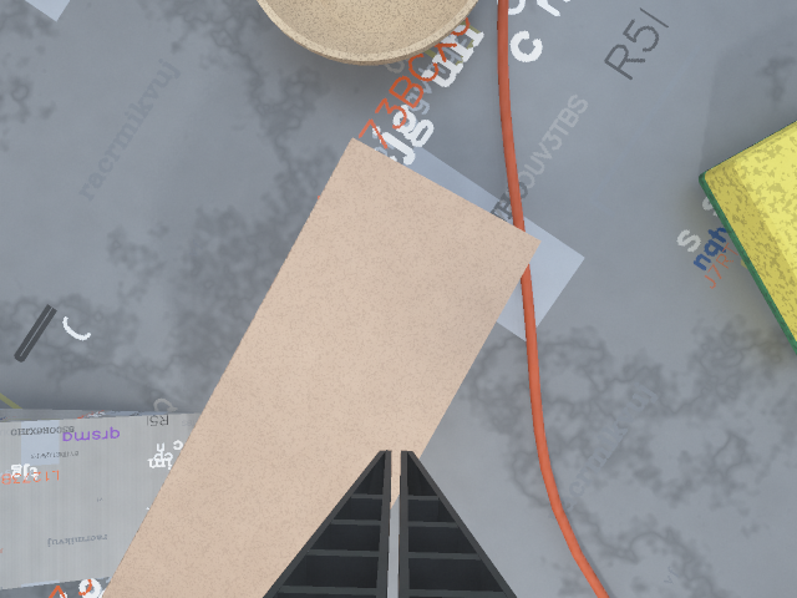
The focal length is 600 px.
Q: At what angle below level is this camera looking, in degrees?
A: 87
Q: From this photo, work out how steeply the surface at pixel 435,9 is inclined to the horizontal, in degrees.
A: 38
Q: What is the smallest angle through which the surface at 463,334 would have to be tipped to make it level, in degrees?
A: 0
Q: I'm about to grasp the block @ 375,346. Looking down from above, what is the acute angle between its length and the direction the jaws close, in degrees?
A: 62
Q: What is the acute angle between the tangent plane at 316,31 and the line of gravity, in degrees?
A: 44
